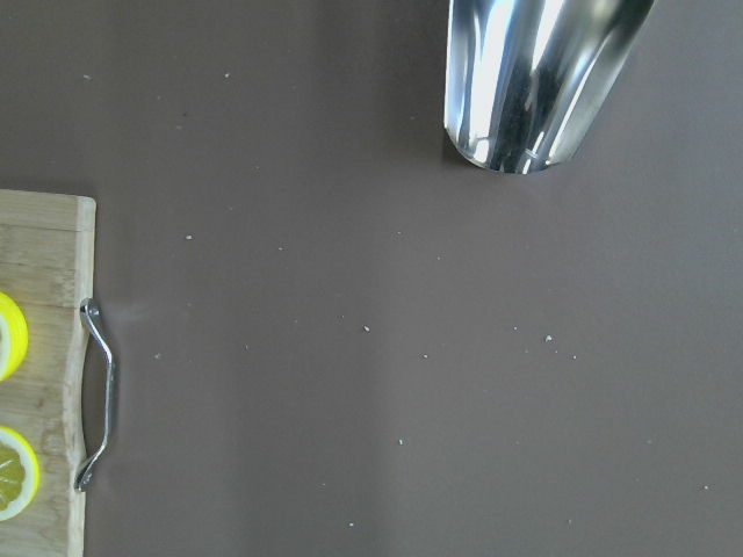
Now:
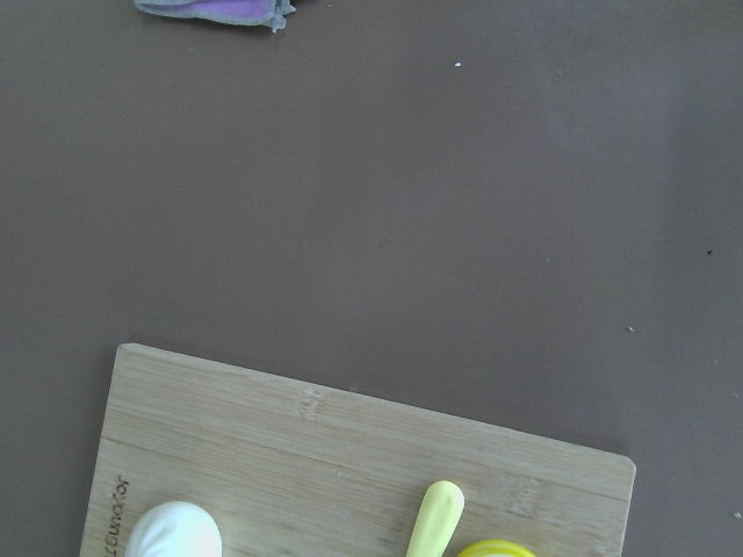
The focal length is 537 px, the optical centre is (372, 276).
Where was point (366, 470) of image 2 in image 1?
out of view
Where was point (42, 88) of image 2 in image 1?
out of view
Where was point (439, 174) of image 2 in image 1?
out of view
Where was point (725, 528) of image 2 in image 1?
[179, 250]
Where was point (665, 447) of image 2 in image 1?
[125, 184]
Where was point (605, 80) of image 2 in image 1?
out of view
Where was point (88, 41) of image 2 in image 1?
out of view
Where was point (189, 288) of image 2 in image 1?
out of view
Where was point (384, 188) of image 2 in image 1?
out of view
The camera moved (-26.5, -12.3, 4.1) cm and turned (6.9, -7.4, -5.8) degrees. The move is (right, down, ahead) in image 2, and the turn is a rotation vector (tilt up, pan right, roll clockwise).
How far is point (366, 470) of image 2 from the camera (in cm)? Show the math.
Same point in image 1: out of view, so can't triangulate
Depth ≈ 32.1 cm
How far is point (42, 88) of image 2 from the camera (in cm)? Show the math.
Same point in image 1: out of view, so can't triangulate
Depth ≈ 41.3 cm
